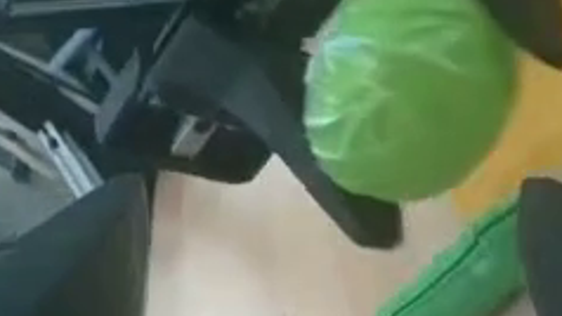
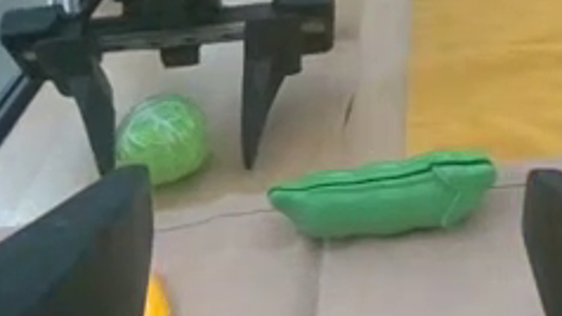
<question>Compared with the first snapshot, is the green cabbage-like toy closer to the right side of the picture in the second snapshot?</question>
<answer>No</answer>
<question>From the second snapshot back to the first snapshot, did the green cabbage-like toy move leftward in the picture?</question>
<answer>No</answer>
